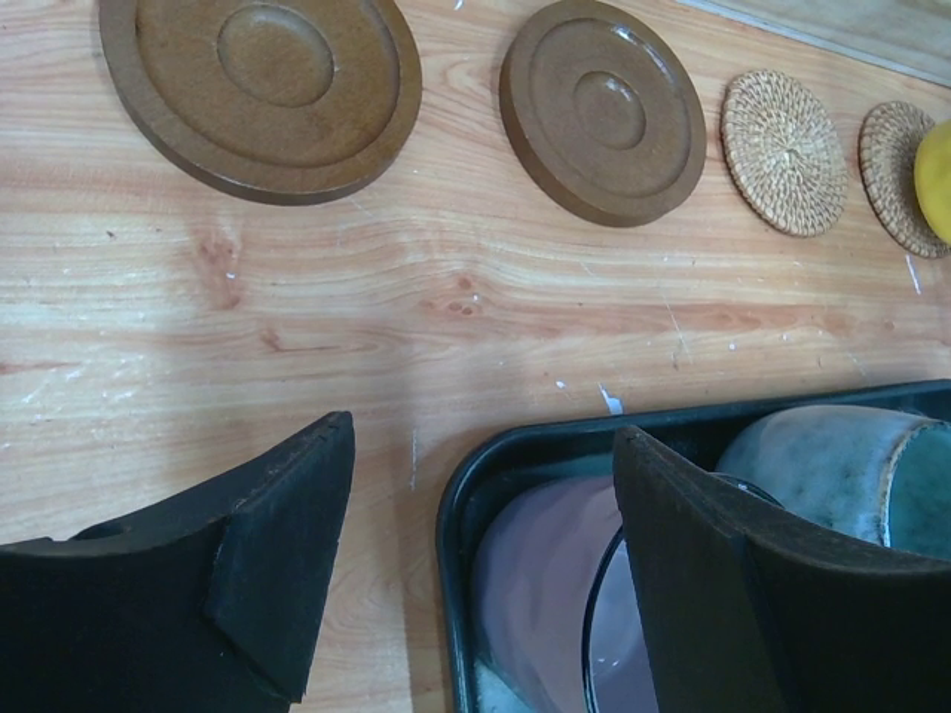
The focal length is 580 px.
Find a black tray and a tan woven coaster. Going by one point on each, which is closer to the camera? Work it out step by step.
Black tray: at (526, 456), depth ≈ 22.7 cm
Tan woven coaster: at (780, 140), depth ≈ 32.1 cm
Depths: 22.7 < 32.1
Closer to the camera: black tray
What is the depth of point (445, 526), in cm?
19.5
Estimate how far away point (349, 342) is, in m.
0.213
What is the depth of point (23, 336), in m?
0.173
